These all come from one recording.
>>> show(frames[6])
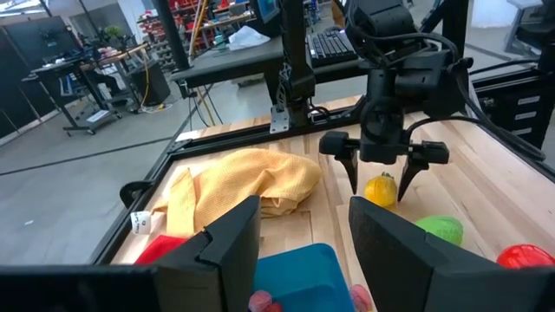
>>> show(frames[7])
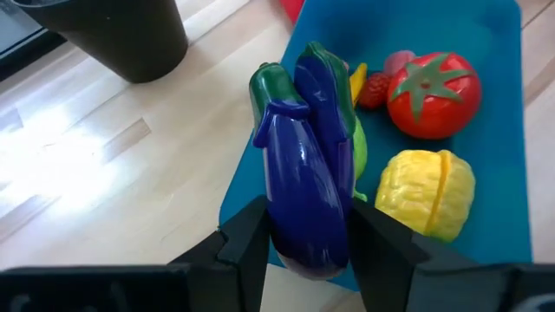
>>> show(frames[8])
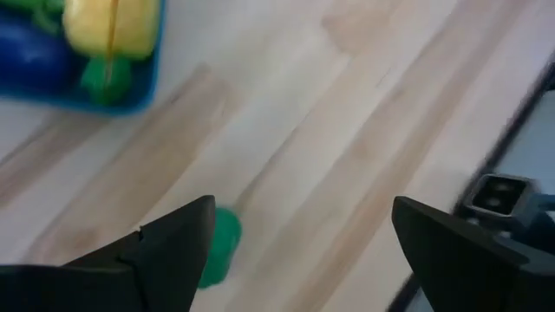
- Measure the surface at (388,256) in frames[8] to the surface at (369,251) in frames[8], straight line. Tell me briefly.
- ~0.03 m
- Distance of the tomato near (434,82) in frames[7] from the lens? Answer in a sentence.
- It's 0.17 m away.
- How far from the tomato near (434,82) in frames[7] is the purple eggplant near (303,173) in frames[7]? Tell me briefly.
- ~0.13 m
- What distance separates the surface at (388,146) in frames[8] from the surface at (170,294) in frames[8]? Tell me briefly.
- 0.30 m or so.
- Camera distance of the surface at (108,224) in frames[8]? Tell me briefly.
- Roughly 0.23 m.
